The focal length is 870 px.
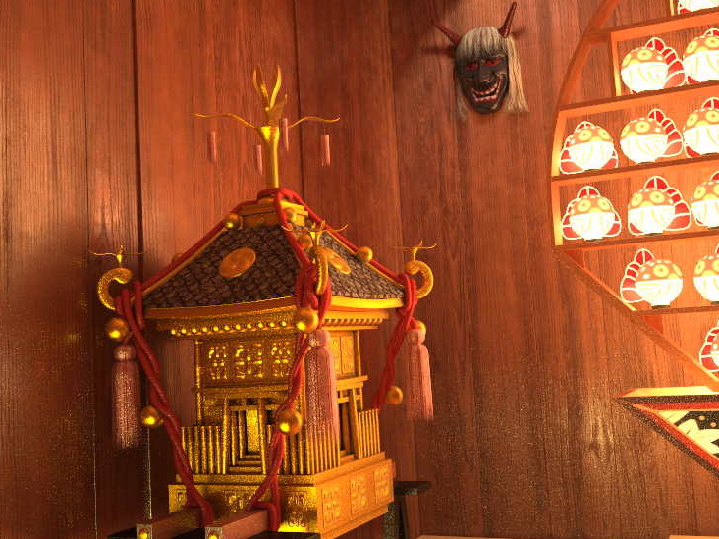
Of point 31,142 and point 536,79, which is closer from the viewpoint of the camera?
point 31,142

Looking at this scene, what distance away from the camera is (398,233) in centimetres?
358

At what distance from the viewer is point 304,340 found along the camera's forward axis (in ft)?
6.35

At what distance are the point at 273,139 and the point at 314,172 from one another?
837 mm

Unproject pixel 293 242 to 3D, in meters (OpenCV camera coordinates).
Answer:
(-0.14, -0.06, 1.91)

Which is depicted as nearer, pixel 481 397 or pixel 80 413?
pixel 80 413

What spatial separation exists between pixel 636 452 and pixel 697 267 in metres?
0.93

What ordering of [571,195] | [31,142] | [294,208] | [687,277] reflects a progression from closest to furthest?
[31,142] → [294,208] → [687,277] → [571,195]

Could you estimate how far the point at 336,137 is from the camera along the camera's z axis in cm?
315

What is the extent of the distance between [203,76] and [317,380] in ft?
3.63

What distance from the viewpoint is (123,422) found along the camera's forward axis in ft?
6.38

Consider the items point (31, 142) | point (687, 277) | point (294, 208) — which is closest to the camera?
point (31, 142)

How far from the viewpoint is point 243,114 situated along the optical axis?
8.56ft

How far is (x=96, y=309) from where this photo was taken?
6.57ft

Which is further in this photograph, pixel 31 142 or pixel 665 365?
pixel 665 365

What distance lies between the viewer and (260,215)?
2077 mm

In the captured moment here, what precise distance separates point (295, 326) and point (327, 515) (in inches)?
16.8

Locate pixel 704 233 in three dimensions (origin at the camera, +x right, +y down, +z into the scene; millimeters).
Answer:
(1011, -106, 2498)

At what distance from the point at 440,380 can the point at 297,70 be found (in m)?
1.37

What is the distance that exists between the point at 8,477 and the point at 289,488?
55 cm

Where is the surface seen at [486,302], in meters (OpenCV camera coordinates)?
(0.51, 0.13, 3.44)

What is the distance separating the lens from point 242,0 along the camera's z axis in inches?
105

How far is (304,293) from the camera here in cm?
177
